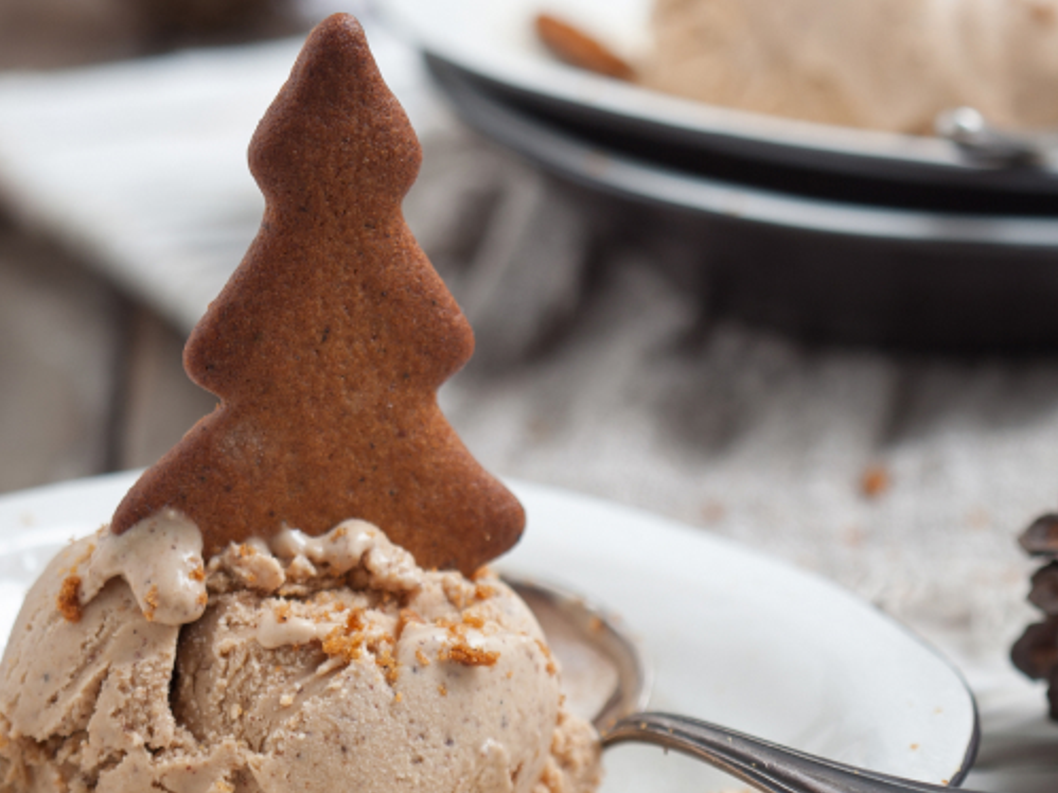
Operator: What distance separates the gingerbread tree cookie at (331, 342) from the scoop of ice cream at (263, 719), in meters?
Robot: 0.045 meters
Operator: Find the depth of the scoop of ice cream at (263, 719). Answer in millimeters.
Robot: 263 millimeters
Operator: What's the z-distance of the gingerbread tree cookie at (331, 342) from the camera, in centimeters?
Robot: 27.0 centimeters
